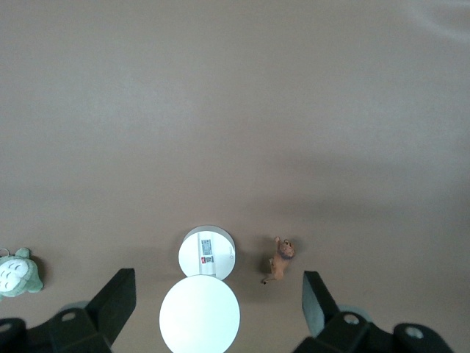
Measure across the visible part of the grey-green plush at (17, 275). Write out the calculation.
Physical size ≈ 7.9 cm
Edges: (13, 256), (22, 294)
Size in the image = √((22 − 13)² + (294 − 256)²) = 39 px
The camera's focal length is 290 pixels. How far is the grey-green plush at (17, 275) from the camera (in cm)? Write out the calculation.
Depth = focal length × physical size / size in the image = 290 × 7.9 / 39 = 58.7 cm
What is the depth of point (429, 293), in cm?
65.3
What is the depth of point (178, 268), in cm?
62.6
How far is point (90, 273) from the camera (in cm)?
62.3
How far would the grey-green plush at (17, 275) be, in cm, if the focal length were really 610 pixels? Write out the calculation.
Depth = focal length × physical size / size in the image = 610 × 7.9 / 39 = 123.6 cm
